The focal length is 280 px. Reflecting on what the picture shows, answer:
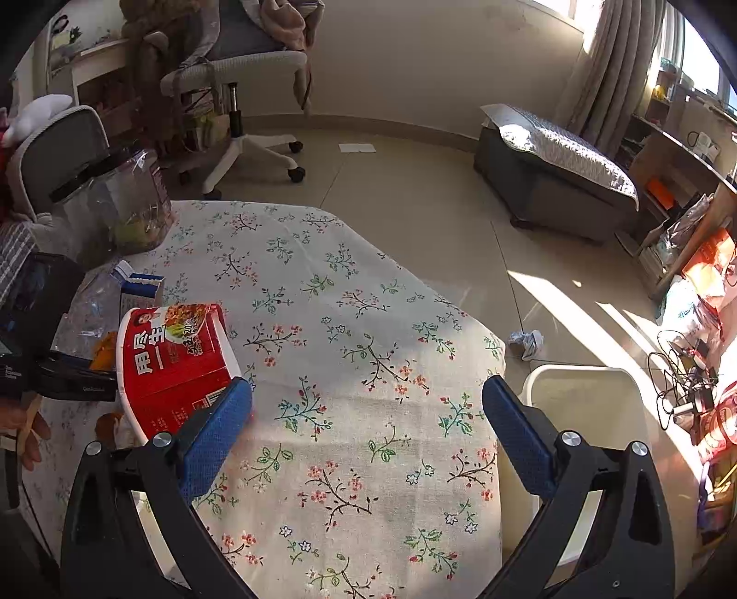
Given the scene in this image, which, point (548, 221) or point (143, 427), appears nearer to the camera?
point (143, 427)

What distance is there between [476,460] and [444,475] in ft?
0.095

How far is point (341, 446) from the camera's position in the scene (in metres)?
0.197

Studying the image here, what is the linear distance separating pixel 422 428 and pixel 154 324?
0.222 m

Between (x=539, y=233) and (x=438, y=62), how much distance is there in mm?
1051

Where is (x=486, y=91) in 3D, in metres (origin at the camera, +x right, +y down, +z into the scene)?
(0.643, -1.149, 1.145)

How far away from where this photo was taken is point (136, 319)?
0.543ft

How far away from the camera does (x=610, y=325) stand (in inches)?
26.38

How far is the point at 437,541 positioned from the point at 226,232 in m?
0.419

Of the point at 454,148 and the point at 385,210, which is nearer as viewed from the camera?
the point at 385,210

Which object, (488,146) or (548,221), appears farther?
(488,146)

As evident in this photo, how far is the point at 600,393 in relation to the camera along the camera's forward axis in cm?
28.8

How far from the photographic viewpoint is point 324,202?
2.935 ft

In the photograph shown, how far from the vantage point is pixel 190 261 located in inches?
12.43

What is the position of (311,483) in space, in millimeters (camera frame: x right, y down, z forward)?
(-42, 134, 176)

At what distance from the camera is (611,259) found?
0.930 metres

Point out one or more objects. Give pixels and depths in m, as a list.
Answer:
- crumpled wrapper [528, 341]: 0.539 m

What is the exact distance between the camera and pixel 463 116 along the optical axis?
1296 mm
